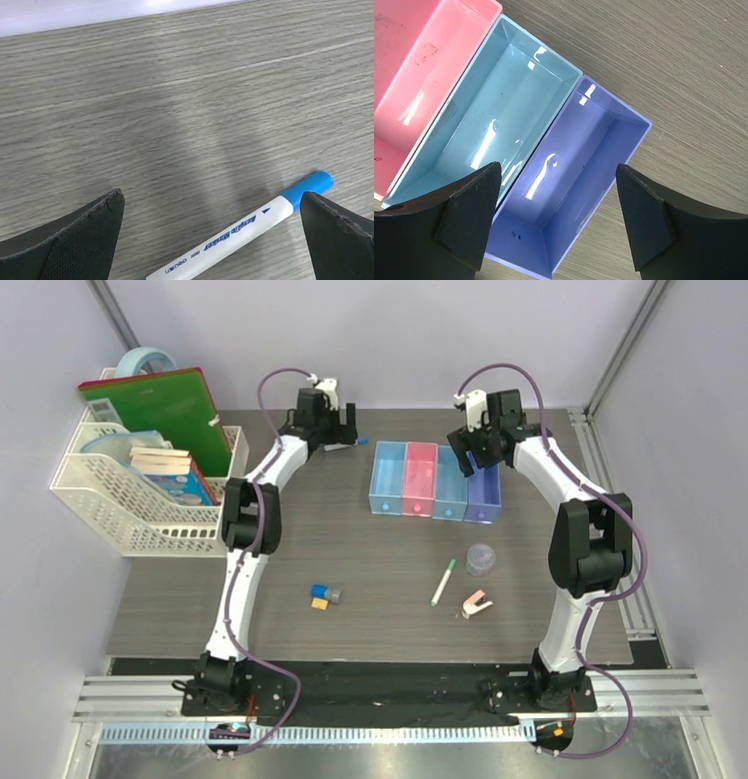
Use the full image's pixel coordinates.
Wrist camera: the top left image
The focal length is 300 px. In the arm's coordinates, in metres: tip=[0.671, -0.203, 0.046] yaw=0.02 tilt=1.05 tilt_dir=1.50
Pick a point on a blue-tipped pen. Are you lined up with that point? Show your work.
Blue-tipped pen: pixel (233, 238)
Going straight down, the gripper lands at: (209, 199)
Offset right in the picture ≈ 0.012 m
Offset up in the picture ≈ -0.021 m
Picture right, in the arm's axes = (cos(yaw), sin(yaw)) = (cos(0.02), sin(0.02)) = (1.000, 0.020)
Picture up, in the arm's axes = (-sin(yaw), cos(yaw)) = (-0.020, 1.000)
Move = offset right × picture right + offset up × picture up = 0.012 × (1.000, 0.020) + (-0.021) × (-0.020, 1.000) = (0.012, -0.021) m
Goal = tip + move = (0.671, -0.203) + (0.012, -0.021) = (0.683, -0.224) m
Length of the move = √(0.012² + (-0.021)²) = 0.024 m
Lined up (within 0.02 m)? 0.024 ≥ 0.02, so no
